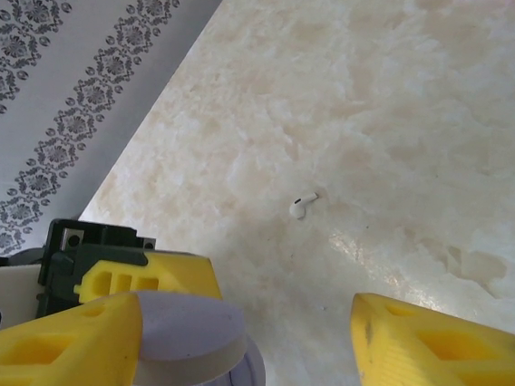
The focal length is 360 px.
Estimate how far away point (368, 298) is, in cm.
8.5
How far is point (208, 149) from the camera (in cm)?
49.1
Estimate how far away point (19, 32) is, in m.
0.499
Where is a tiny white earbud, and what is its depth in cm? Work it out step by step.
Location: (296, 209)
Opposite edges: (293, 216), (310, 194)
Size in pixels = sqrt((310 - 293)^2 + (216 - 194)^2) = 28 px
Real size: about 2.8 cm
Depth = focal length * real size / size in pixels = 360 * 2.8 / 28 = 36.0 cm
